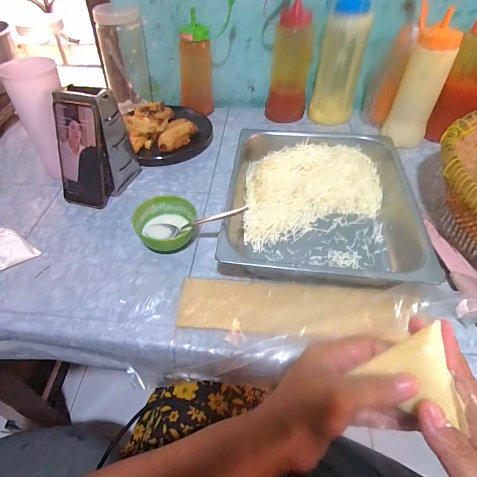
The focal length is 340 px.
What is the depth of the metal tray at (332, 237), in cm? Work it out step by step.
Edge pixels: (214, 252), (445, 275)
True size parallel to the image plane ≈ 35.1 cm
Apparent size = sqrt((445 - 214)^2 + (275 - 252)^2) = 232 px
Depth = focal length * true size / apparent size = 340 * 35.1 / 232 = 51.4 cm
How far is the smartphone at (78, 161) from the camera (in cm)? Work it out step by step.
Edge pixels: (76, 103), (88, 207)
True size parallel to the image plane ≈ 17.1 cm
Apparent size = sqrt((88 - 76)^2 + (207 - 103)^2) = 105 px
Depth = focal length * true size / apparent size = 340 * 17.1 / 105 = 55.4 cm
